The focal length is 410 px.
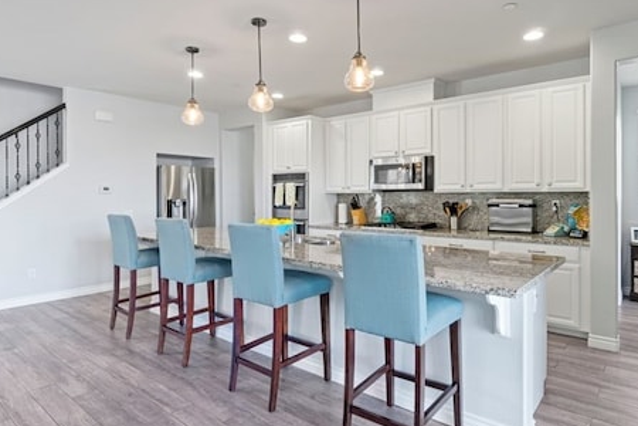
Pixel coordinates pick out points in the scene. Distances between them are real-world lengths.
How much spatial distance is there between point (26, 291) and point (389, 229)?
438 cm

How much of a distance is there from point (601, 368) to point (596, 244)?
3.20ft

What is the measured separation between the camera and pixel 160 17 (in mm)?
3189

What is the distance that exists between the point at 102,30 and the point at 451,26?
2.89m

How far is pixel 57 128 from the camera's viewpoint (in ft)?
19.2

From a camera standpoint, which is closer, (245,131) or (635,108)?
(635,108)

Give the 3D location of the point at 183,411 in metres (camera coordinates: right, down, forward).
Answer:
(-0.80, 1.18, 2.59)

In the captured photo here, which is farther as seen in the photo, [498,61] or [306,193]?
[306,193]

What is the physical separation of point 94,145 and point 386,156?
152 inches

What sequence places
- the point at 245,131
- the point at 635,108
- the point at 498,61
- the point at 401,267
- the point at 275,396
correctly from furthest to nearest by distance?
the point at 245,131
the point at 635,108
the point at 498,61
the point at 275,396
the point at 401,267

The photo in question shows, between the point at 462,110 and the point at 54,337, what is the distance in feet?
15.2

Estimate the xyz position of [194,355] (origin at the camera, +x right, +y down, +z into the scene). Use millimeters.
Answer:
(-979, 1135, 3424)

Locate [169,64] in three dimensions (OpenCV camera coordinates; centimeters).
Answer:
(-156, -157, 436)

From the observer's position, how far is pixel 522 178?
398cm

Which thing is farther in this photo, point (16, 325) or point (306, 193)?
point (306, 193)

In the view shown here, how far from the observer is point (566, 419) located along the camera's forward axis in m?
2.26

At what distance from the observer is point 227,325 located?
12.6 ft

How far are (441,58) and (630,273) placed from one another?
3567mm

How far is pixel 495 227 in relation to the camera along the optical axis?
4.29 metres

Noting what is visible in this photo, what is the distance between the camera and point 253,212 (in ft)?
24.4

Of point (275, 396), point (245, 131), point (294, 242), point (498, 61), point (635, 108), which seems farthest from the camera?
point (245, 131)

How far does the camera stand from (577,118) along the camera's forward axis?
3.57 metres

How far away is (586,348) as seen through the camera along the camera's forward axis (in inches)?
129
